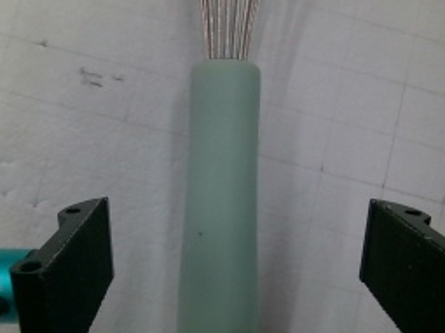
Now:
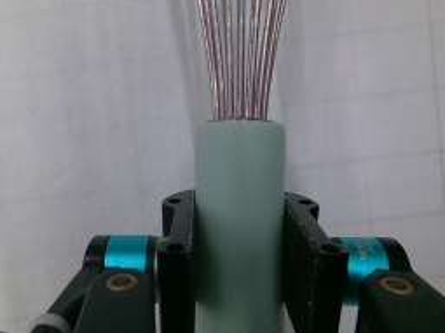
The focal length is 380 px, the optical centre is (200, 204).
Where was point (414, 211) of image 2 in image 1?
[441, 91]
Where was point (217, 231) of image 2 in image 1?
moved
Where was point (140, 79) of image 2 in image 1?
out of view
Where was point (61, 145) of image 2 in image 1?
out of view
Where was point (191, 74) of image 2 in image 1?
out of view
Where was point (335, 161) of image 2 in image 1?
[392, 27]
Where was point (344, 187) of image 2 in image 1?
[393, 50]
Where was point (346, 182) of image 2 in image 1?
[395, 46]
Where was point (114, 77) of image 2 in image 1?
out of view
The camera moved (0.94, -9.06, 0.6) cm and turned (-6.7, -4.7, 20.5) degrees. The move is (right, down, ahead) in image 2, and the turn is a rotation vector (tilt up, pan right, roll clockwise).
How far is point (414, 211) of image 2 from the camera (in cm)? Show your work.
In image 1: (441, 91)
Lens distortion: small
With the camera's turn undone = (441, 91) rotated by (6.7, 4.7, -20.5) degrees = (432, -60)
Disparity in y = -60 - 211 = -271 px
Pixels from centre = -60 - 204 = -264 px
Depth = (focal length * move down - pixels from centre * move ahead) / disparity = (380 * (-9.06) - (-264) * 0.6) / (-271) = (-3442.8 - (-158.4)) / (-271) = -3284.4 / (-271) = 12.1 cm
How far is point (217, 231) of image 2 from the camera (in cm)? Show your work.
In image 1: it moved, so can't triangulate
Estimated depth ~ 7.8 cm
